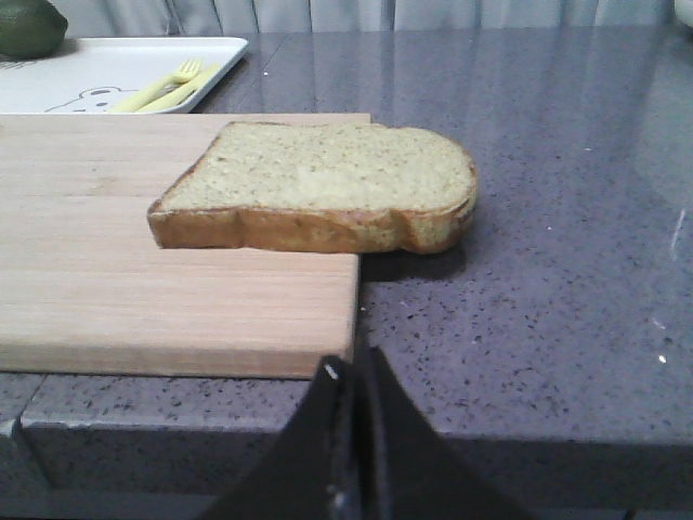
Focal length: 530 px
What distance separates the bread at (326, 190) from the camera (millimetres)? 242 millimetres
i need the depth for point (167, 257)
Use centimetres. 23.4 centimetres
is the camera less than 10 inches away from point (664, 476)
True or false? true
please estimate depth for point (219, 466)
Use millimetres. 181 millimetres
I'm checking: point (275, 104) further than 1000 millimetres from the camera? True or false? false
